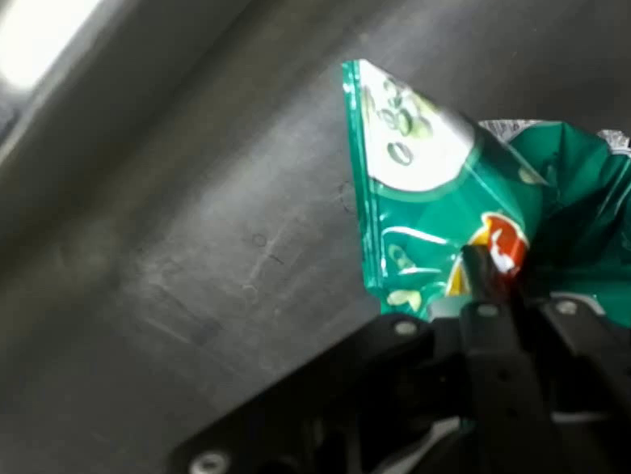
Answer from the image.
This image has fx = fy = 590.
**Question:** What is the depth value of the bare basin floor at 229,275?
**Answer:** Approximately 316mm.

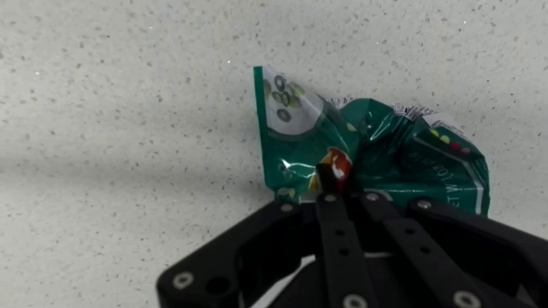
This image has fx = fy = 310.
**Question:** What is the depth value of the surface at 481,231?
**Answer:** Approximately 101mm.

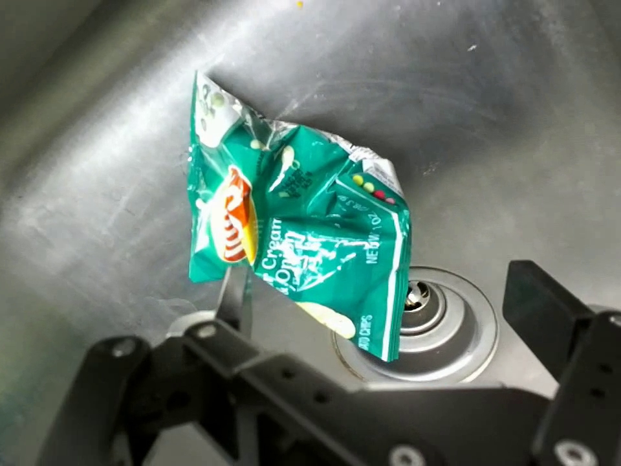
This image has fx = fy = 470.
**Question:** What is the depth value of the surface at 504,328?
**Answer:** Approximately 335mm.

